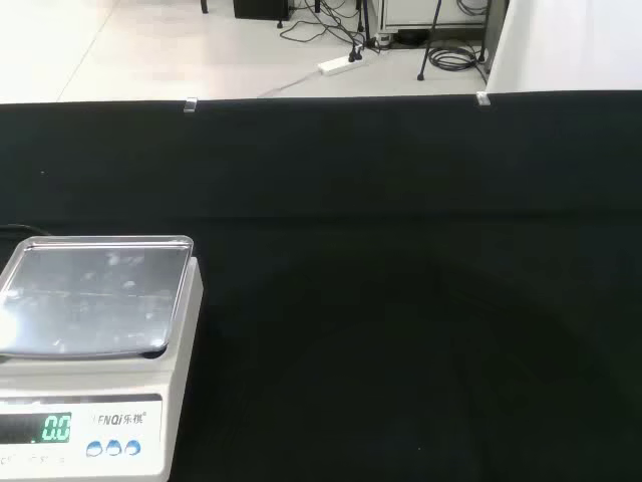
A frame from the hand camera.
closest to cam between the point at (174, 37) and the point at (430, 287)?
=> the point at (430, 287)
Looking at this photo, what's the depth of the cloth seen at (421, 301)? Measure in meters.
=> roughly 0.696 m
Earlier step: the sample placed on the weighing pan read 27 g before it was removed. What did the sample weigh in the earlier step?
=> 27 g
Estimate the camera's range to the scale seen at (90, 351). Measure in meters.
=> roughly 0.553 m
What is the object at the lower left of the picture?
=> A digital weighing scale
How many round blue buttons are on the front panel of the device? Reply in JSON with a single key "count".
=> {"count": 3}
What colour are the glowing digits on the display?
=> Green
